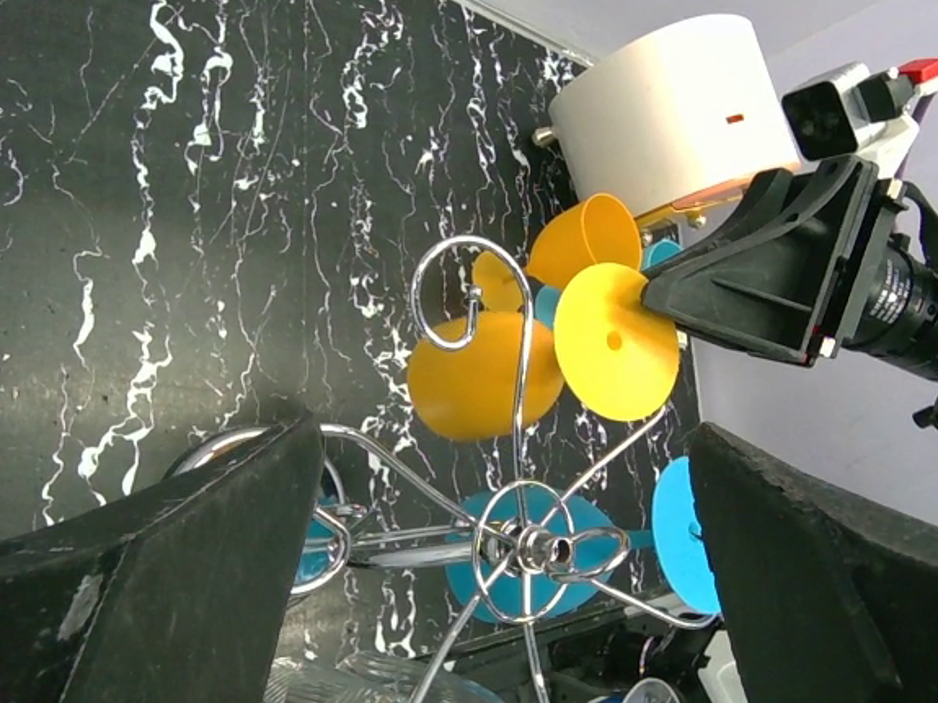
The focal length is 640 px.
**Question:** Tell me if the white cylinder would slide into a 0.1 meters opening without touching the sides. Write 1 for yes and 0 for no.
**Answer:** 0

